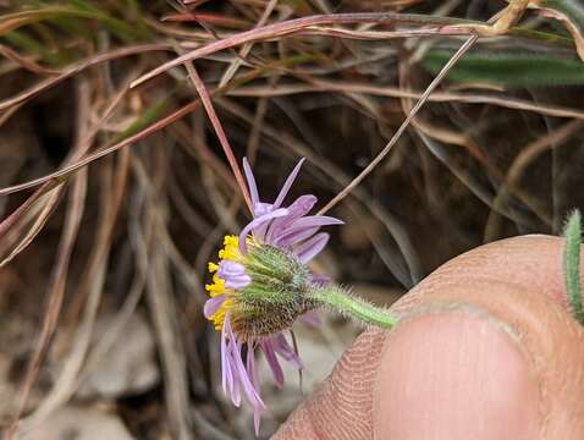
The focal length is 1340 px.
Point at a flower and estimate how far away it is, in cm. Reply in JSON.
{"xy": [263, 289], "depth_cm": 12.2}
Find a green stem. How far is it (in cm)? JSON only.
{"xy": [352, 307], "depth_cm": 11.6}
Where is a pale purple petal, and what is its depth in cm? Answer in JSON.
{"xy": [242, 370], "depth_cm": 12.5}
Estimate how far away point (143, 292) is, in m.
0.171
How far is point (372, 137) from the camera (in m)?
0.161
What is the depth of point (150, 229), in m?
0.168
